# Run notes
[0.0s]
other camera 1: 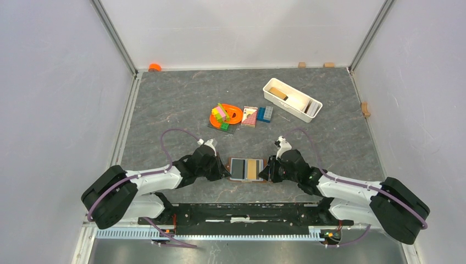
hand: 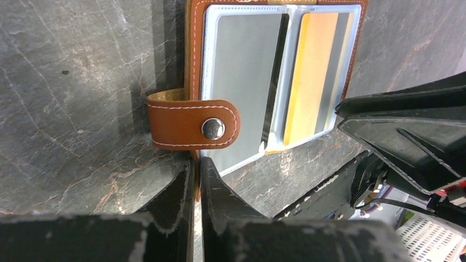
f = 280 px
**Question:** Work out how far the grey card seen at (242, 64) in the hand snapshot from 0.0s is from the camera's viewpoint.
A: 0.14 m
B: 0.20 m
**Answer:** A

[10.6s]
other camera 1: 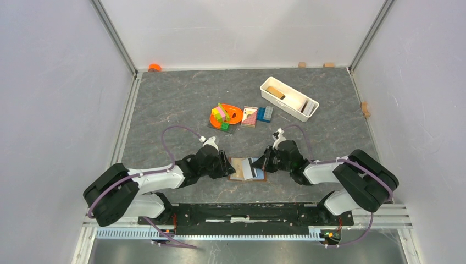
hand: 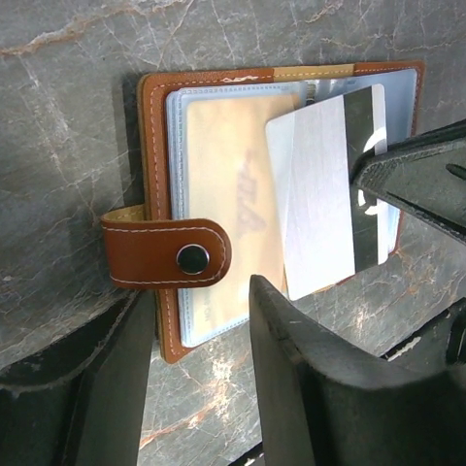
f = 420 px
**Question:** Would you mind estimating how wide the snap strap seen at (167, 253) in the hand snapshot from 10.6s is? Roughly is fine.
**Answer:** 0.02 m

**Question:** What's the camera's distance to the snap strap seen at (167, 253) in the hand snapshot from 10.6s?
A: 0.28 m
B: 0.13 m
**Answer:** B

